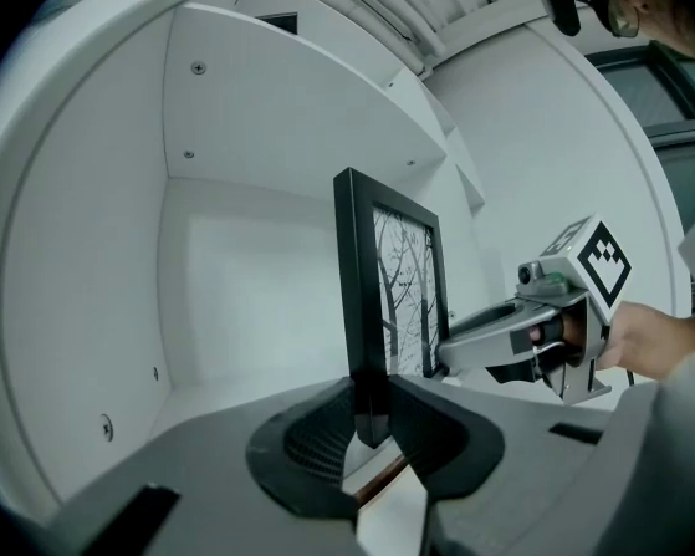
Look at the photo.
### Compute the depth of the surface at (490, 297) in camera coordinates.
~440 mm.

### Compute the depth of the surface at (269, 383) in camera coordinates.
~261 mm.

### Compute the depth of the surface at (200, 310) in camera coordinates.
~226 mm.

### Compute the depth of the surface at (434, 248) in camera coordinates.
~147 mm.

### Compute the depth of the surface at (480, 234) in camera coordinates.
~457 mm.

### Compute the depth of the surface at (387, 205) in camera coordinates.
~119 mm.

